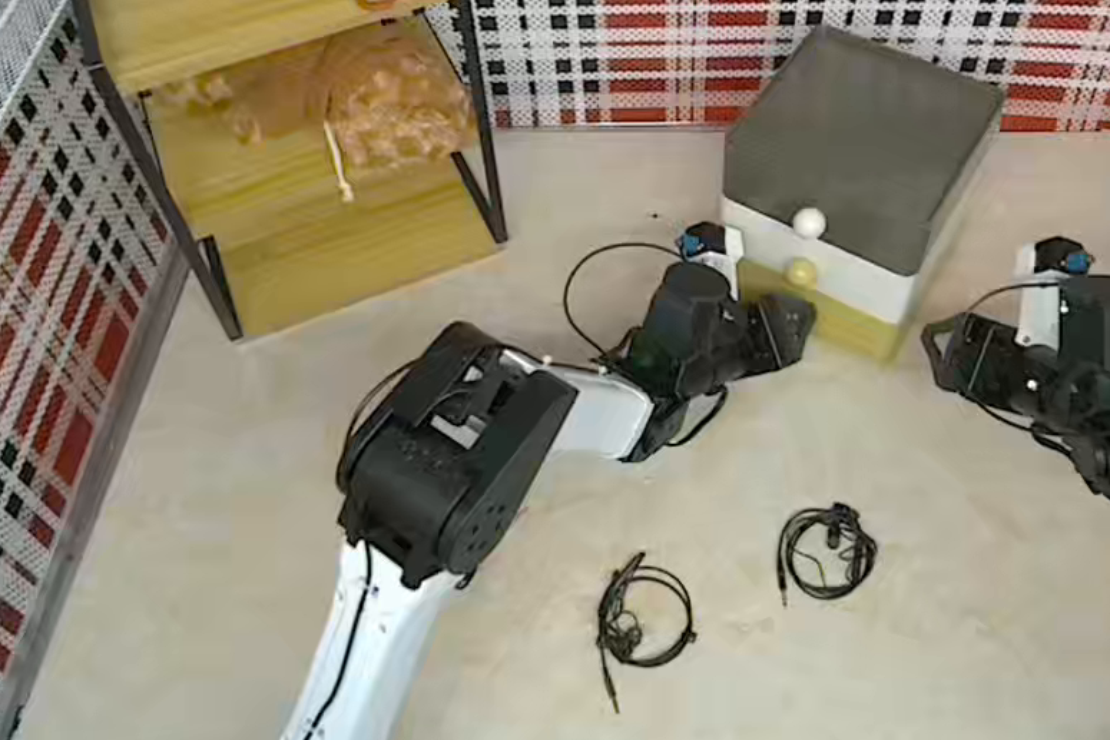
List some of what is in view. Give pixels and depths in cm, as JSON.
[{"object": "brown plush toy", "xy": [385, 98], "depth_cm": 89.9}, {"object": "wooden three-tier shelf", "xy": [305, 143], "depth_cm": 96.8}]
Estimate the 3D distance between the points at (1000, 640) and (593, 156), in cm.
68.1
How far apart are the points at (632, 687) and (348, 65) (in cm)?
56.9
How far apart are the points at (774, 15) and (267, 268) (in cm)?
61.8
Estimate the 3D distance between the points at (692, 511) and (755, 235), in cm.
26.1
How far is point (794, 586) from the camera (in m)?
0.898
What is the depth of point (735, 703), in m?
0.837
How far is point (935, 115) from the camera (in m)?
0.962
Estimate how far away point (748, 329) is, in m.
0.942
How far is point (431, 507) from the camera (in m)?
0.584
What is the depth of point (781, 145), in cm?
93.4
